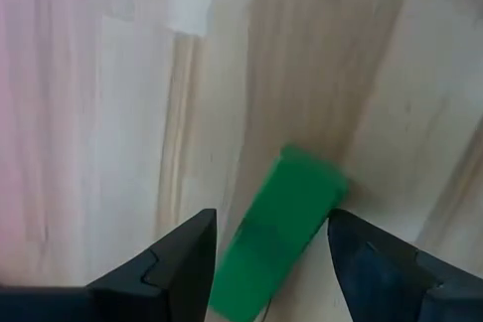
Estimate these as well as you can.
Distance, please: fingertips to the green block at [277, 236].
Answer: 0.2 inches
